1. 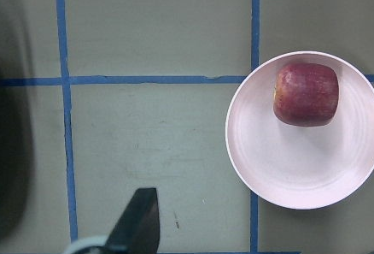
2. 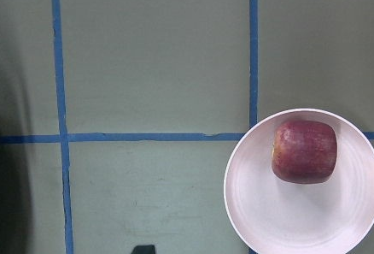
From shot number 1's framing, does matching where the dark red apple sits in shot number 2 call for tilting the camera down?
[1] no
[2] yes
[1]
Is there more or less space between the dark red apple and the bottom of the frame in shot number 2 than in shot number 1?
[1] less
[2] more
[1]
